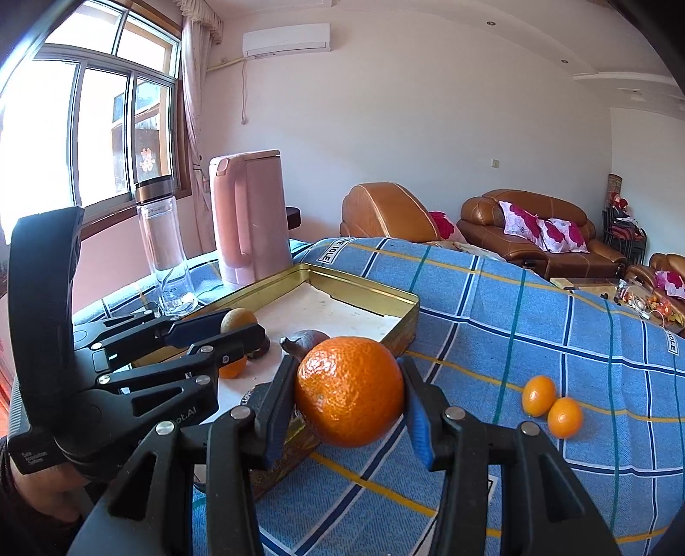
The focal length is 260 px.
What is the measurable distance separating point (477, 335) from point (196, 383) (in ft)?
0.99

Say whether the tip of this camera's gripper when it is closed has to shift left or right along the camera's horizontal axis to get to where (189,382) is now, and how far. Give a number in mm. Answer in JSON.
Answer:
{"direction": "left", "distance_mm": 71}

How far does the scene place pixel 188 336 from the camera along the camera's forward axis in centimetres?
15.3

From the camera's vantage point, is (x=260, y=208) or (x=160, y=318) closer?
(x=160, y=318)

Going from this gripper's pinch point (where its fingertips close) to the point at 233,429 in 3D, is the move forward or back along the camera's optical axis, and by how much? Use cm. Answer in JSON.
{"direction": "back", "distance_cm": 6.3}

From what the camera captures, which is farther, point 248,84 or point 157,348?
point 248,84

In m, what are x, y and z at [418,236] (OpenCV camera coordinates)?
(0.344, -0.271, 1.179)

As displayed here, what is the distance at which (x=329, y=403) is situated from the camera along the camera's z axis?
0.09m

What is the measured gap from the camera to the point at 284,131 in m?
2.04

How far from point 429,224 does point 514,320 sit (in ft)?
3.30

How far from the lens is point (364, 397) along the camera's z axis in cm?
8.7

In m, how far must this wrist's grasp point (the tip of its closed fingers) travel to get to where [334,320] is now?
0.21

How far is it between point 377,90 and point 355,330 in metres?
2.51

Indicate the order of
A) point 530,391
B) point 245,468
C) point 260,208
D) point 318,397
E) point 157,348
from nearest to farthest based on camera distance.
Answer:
point 245,468 → point 318,397 → point 157,348 → point 530,391 → point 260,208

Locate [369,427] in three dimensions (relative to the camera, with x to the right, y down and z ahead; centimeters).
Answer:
(0.9, 4.8, 8.5)

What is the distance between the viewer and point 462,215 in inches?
94.90

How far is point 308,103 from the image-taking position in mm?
1923

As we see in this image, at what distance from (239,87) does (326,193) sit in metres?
1.43

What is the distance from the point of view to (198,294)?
418mm

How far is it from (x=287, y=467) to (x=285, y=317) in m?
0.21

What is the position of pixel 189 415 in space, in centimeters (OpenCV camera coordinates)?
(-6.6, 5.1, 8.9)

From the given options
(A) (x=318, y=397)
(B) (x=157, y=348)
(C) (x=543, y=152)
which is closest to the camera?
(A) (x=318, y=397)

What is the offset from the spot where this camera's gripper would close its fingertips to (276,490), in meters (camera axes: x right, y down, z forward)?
(-0.051, 0.107, 0.019)

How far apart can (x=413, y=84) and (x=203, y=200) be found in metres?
2.24

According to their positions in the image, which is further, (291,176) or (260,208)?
(291,176)

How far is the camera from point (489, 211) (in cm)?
211.4

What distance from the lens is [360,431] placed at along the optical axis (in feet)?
0.28
